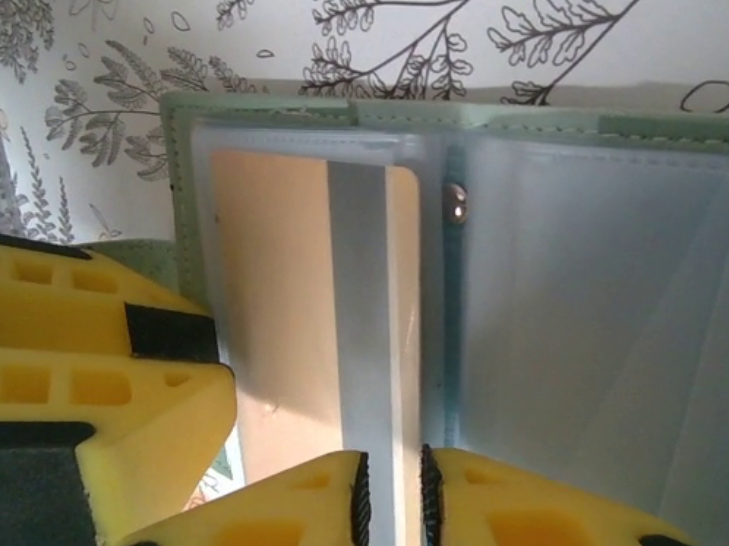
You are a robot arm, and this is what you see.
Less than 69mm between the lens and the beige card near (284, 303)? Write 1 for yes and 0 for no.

0

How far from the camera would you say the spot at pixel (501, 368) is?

Seen from the camera, the spot at pixel (501, 368) lies at a depth of 94mm.

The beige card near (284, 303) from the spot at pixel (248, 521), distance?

The 3D distance between the beige card near (284, 303) and the spot at pixel (248, 521) comes to 48mm.

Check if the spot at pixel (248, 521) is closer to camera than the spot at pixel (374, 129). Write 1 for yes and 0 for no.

1

